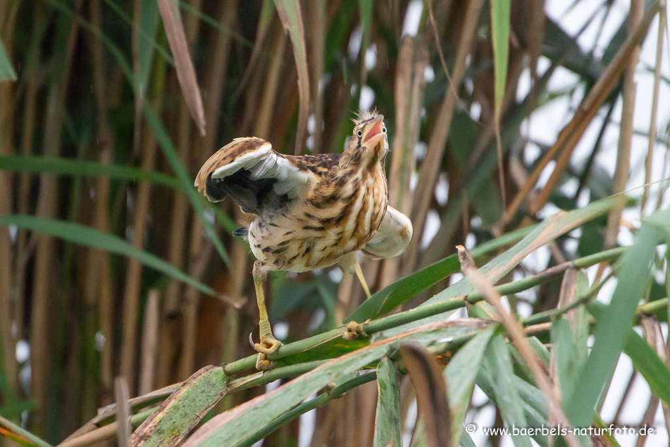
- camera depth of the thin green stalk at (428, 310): 70 centimetres
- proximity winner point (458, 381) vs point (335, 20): point (458, 381)
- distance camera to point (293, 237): 100 centimetres
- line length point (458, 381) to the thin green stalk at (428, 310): 7 centimetres
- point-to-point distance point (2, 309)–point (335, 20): 45 centimetres
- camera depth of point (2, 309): 101 centimetres
